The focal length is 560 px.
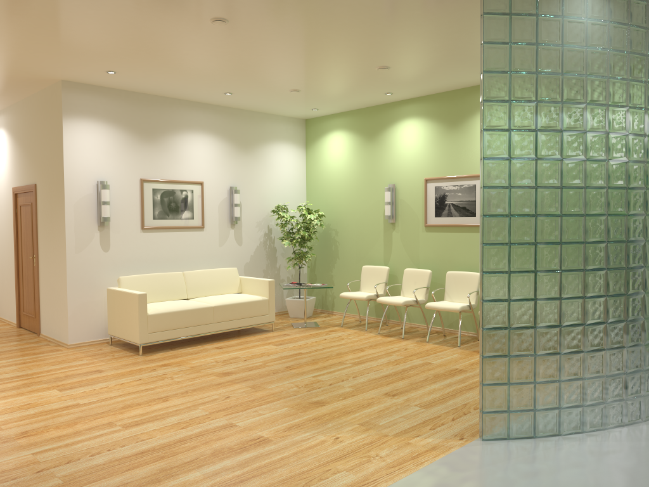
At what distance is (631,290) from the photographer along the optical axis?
4249 millimetres

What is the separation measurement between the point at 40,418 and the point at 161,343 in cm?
280

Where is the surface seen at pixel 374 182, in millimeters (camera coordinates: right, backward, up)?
(775, -8758, 953)

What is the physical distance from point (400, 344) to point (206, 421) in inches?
131

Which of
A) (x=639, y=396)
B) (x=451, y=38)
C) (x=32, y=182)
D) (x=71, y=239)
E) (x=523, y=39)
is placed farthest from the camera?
(x=32, y=182)

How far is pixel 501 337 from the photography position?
13.1 ft

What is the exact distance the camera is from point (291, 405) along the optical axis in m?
4.81

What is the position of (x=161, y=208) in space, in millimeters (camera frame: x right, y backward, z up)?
(-2297, -7941, 488)

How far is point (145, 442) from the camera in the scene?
404 cm

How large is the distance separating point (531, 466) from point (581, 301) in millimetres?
1244

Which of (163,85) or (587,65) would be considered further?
(163,85)

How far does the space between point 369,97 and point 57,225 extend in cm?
459

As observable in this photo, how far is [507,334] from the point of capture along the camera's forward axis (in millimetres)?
3983

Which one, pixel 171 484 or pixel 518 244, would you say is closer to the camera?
pixel 171 484

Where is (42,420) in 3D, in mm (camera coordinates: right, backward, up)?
(-2259, -4496, -1417)

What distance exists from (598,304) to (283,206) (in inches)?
225

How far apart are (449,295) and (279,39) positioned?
157 inches

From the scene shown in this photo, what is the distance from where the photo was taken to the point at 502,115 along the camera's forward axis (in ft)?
12.9

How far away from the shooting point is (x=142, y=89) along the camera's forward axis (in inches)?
296

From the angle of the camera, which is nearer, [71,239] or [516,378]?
[516,378]

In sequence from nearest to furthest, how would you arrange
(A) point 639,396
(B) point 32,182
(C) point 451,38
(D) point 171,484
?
1. (D) point 171,484
2. (A) point 639,396
3. (C) point 451,38
4. (B) point 32,182

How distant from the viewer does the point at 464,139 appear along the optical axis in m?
7.59

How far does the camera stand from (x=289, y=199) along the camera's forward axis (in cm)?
962
